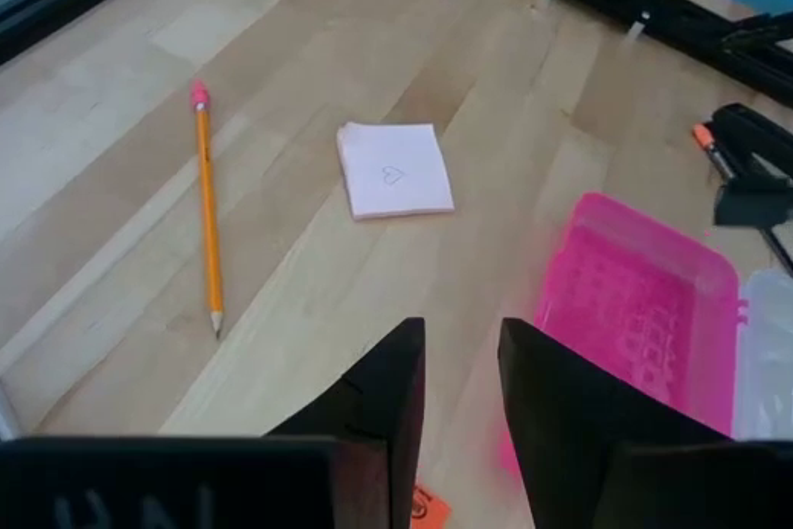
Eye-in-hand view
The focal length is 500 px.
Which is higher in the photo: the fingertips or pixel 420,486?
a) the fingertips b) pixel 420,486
a

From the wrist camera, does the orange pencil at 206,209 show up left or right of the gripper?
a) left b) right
a

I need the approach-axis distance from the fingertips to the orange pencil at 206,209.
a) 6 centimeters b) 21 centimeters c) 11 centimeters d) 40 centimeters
b

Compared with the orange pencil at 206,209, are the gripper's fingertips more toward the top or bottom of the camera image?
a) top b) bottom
b

